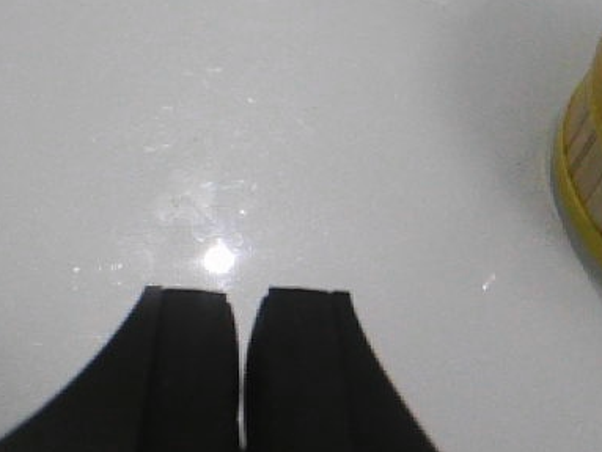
What's the depth of the surface at (308,203) in this frame? Roughly is fine. Reply in plain English. The image puts the surface at (308,203) at a depth of 42 centimeters.
What's the depth of the surface at (129,283) in this frame? Roughly is fine. Reply in plain English. The image puts the surface at (129,283) at a depth of 38 centimeters.
What's the depth of the surface at (21,240) in this frame? Roughly is fine. Reply in plain English. The image puts the surface at (21,240) at a depth of 39 centimeters.
